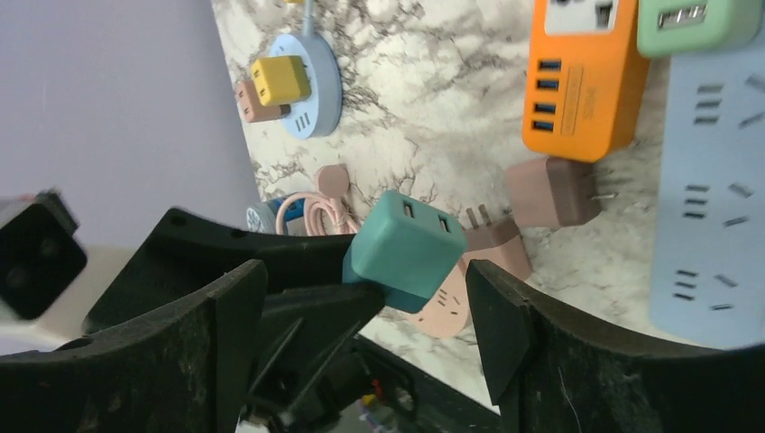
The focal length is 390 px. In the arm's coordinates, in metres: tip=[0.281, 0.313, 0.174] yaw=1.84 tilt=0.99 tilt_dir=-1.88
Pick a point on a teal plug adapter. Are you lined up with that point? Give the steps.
Teal plug adapter: at (407, 248)
Spot straight below the gripper: (404, 252)
Gap right in the picture ≈ 0.001 m
Gap up in the picture ≈ 0.002 m
Picture right, in the arm's axes = (cos(yaw), sin(yaw)) = (cos(1.84), sin(1.84)) = (-0.266, 0.964)
Picture up, in the arm's axes = (-sin(yaw), cos(yaw)) = (-0.964, -0.266)
Move = gap right * picture right + gap up * picture up = 0.001 * (-0.266, 0.964) + 0.002 * (-0.964, -0.266) = (-0.002, 0.000) m
New position = tip + move = (0.281, 0.313) + (-0.002, 0.000) = (0.279, 0.313) m
Distance to move = sqrt((-0.002)^2 + 0.000^2) = 0.002 m
Lined up (within 0.02 m)? 0.002 < 0.02, so yes
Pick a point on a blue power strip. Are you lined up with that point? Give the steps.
Blue power strip: at (707, 279)
Spot straight below the gripper: (404, 252)
Gap right in the picture ≈ 0.080 m
Gap up in the picture ≈ -0.020 m
Picture right, in the arm's axes = (cos(yaw), sin(yaw)) = (cos(1.84), sin(1.84)) = (-0.266, 0.964)
Picture up, in the arm's axes = (-sin(yaw), cos(yaw)) = (-0.964, -0.266)
Move = gap right * picture right + gap up * picture up = 0.080 * (-0.266, 0.964) + (-0.020) * (-0.964, -0.266) = (-0.002, 0.082) m
New position = tip + move = (0.281, 0.313) + (-0.002, 0.082) = (0.279, 0.395) m
Distance to move = sqrt((-0.002)^2 + 0.082^2) = 0.082 m
Lined up (within 0.02 m)? 0.082 >= 0.02, so no
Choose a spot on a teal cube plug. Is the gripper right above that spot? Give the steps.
Teal cube plug: at (681, 24)
Spot straight below the gripper: (404, 252)
Gap right in the picture ≈ 0.057 m
Gap up in the picture ≈ 0.084 m
Picture right, in the arm's axes = (cos(yaw), sin(yaw)) = (cos(1.84), sin(1.84)) = (-0.266, 0.964)
Picture up, in the arm's axes = (-sin(yaw), cos(yaw)) = (-0.964, -0.266)
Move = gap right * picture right + gap up * picture up = 0.057 * (-0.266, 0.964) + 0.084 * (-0.964, -0.266) = (-0.096, 0.033) m
New position = tip + move = (0.281, 0.313) + (-0.096, 0.033) = (0.185, 0.346) m
Distance to move = sqrt((-0.096)^2 + 0.033^2) = 0.102 m
Lined up (within 0.02 m)? 0.102 >= 0.02, so no
